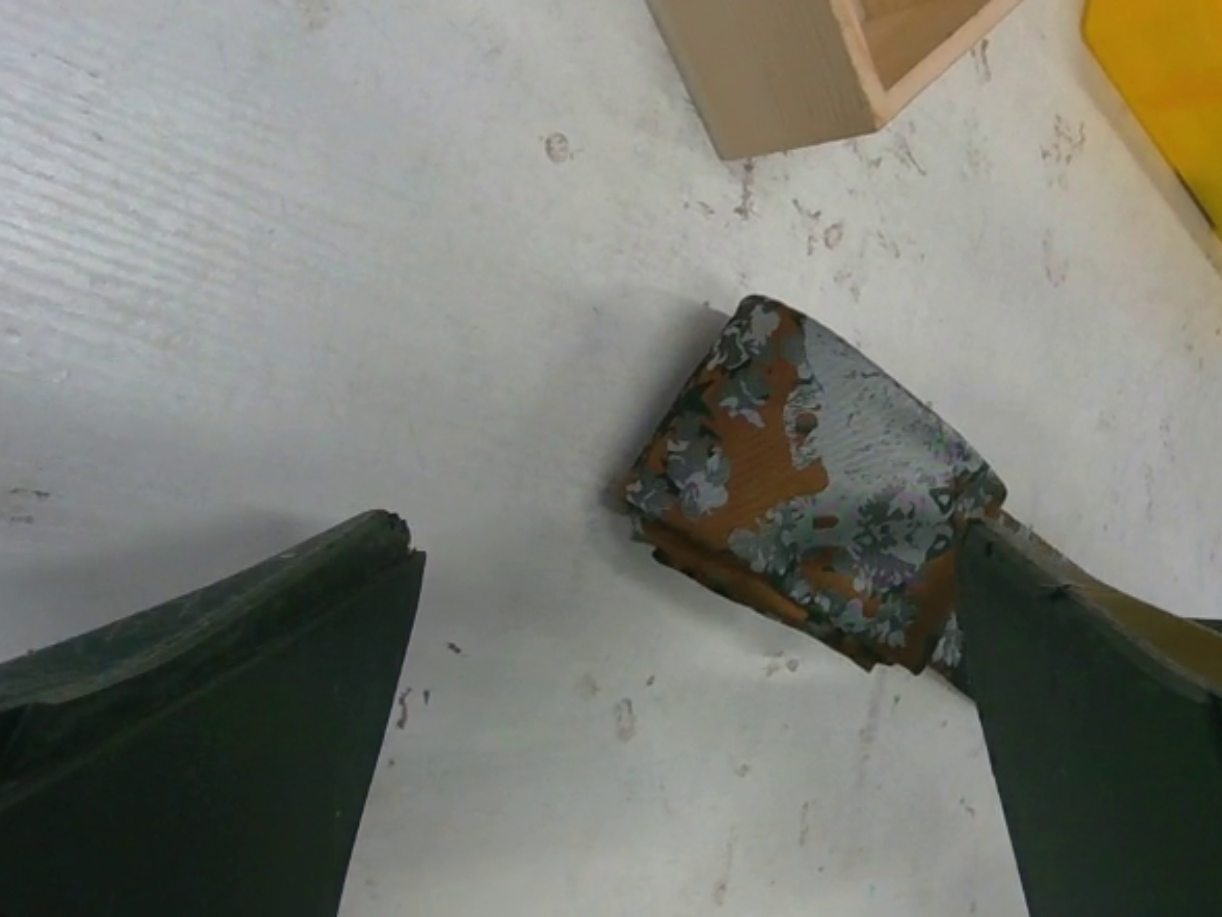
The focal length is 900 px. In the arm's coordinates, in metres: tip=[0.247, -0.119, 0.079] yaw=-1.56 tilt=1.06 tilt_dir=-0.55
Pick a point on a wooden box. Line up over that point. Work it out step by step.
Wooden box: at (815, 11)
Spot straight below the gripper: (469, 490)
Offset right in the image ≈ 0.055 m
Offset up in the image ≈ 0.104 m
Image right, in the arm's axes = (cos(yaw), sin(yaw)) = (cos(-1.56), sin(-1.56)) = (0.011, -1.000)
Image up, in the arm's axes = (-sin(yaw), cos(yaw)) = (1.000, 0.011)
Move = offset right · image right + offset up · image up = 0.055 · (0.011, -1.000) + 0.104 · (1.000, 0.011) = (0.105, -0.054) m
Target = tip + move = (0.247, -0.119) + (0.105, -0.054) = (0.352, -0.173) m
Distance to move = √(0.105² + (-0.054)²) = 0.118 m
Lined up already (within 0.02 m)? 0.118 ≥ 0.02, so no
